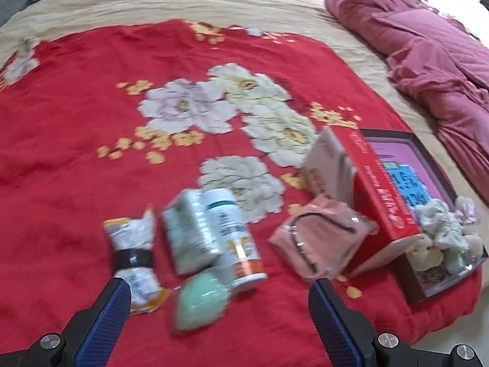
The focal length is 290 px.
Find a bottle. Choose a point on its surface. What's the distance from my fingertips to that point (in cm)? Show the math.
Where the fingertips would meet: pixel (222, 280), depth ≈ 13.1 cm
Bottle: pixel (226, 217), depth ≈ 29.6 cm
Forward = object depth − fingertip depth = 29.6 − 13.1 = 16.5 cm
Right of the fingertips ≈ 0.4 cm
Down from the fingertips ≈ -2.3 cm
Total distance = √(forward² + right² + down²) = √(16.5² + 0.4² + (-2.3)²) = 16.7 cm
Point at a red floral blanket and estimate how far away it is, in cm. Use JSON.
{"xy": [93, 126], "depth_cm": 39.4}
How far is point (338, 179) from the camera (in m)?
0.332
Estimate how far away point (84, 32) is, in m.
0.535
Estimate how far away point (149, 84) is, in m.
0.482
